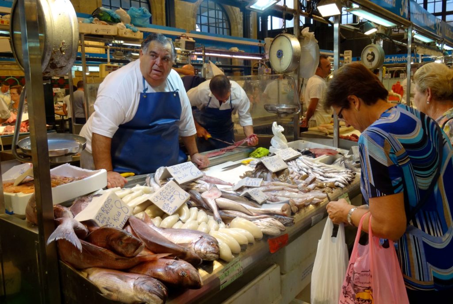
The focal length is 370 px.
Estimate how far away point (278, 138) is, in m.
4.152
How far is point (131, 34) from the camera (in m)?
5.750
